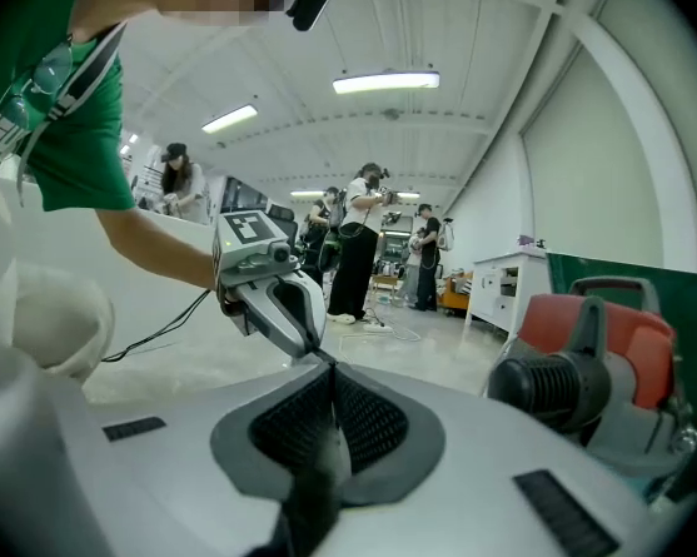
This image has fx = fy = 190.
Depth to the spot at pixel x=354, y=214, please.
About 147.0 cm from the camera.
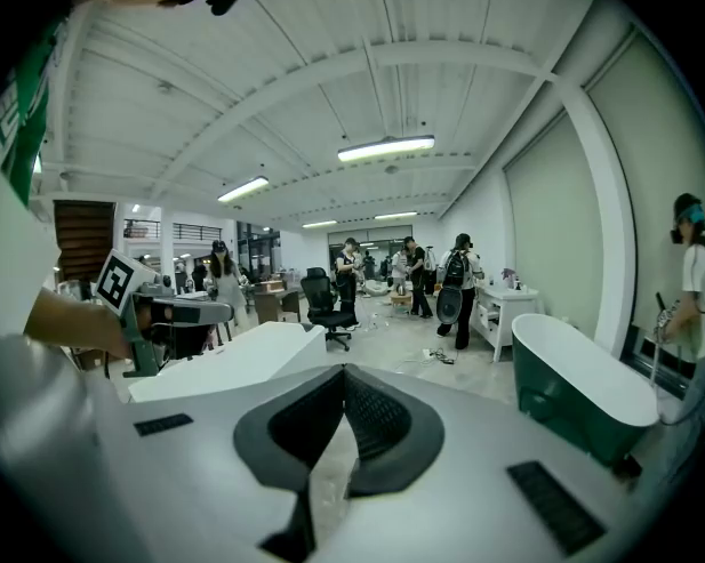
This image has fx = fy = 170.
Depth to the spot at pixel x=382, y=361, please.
About 195.1 cm from the camera.
